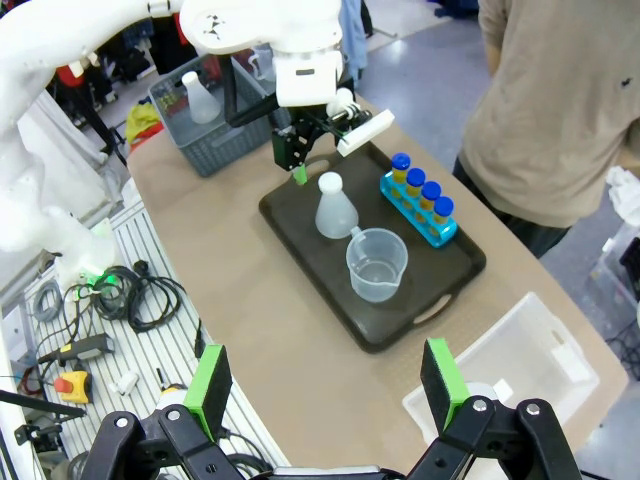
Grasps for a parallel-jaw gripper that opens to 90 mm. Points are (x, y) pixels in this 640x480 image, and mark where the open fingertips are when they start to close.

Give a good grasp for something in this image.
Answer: [[348, 281], [400, 292]]

